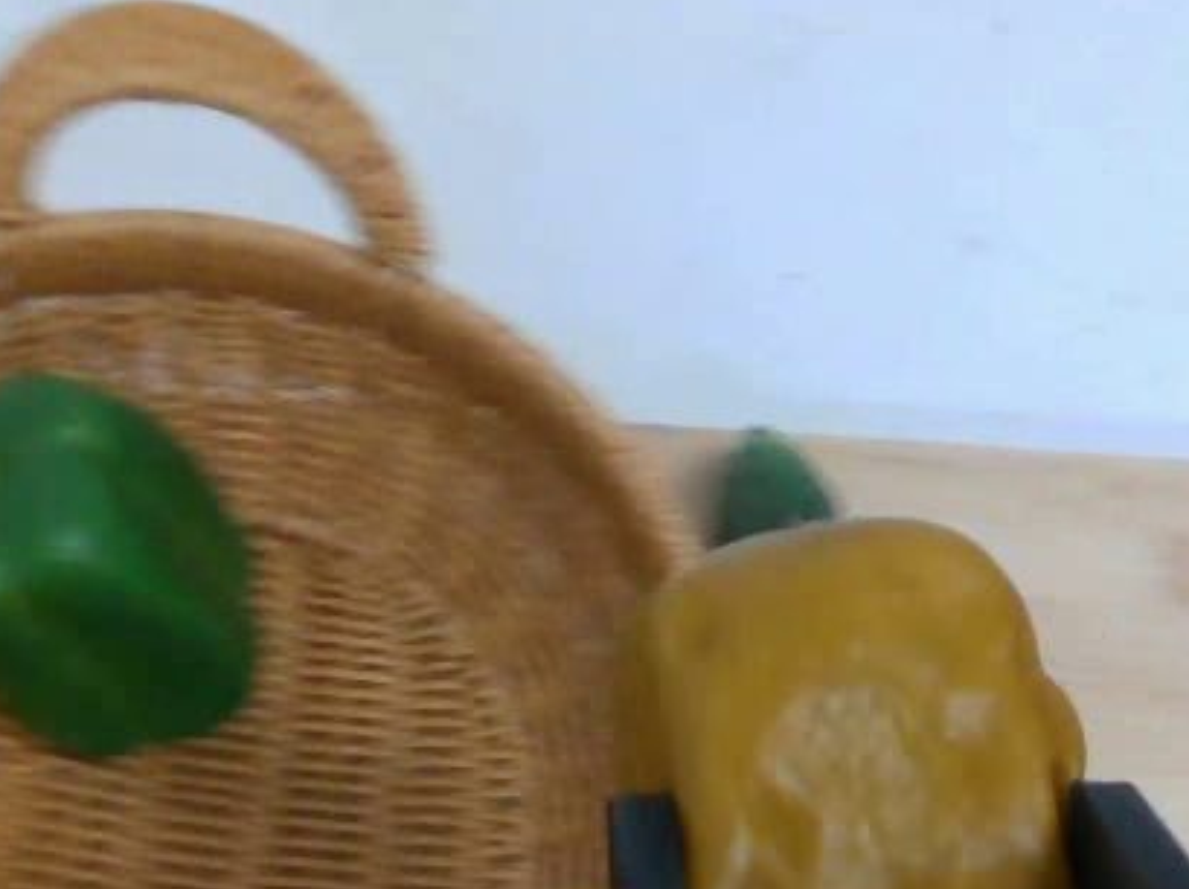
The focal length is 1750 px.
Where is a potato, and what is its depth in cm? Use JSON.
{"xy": [864, 814], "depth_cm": 17.7}
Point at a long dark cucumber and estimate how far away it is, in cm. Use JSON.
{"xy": [768, 483], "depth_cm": 44.4}
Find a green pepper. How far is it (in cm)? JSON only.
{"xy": [74, 565], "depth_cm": 37.5}
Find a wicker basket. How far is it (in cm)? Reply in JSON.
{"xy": [385, 861], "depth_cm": 43.5}
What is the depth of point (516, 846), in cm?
43.7
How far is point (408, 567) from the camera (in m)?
0.462
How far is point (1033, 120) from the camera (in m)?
0.548
